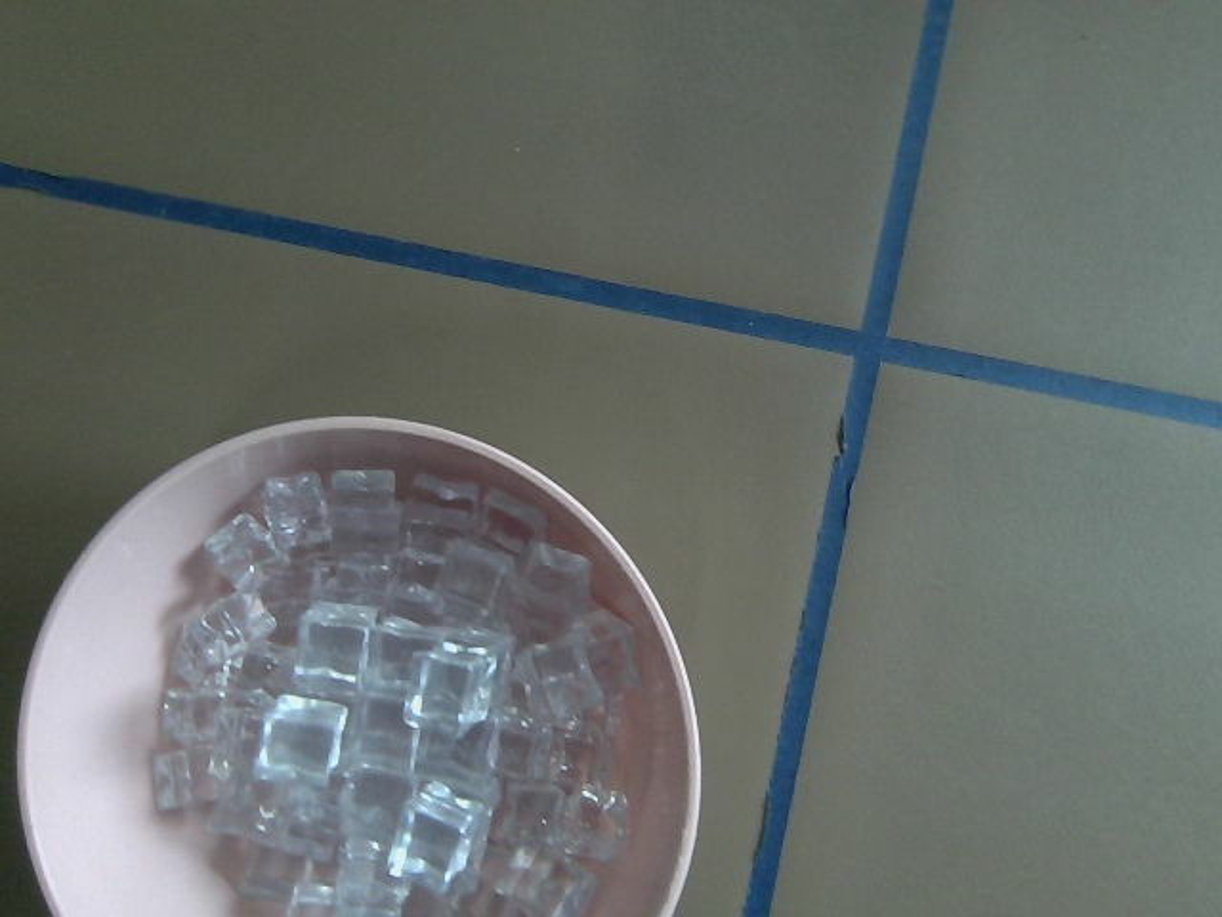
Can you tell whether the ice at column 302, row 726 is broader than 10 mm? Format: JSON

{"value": true}

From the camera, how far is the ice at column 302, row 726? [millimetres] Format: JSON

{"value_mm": 299}

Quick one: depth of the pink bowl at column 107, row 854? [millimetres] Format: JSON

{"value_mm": 287}

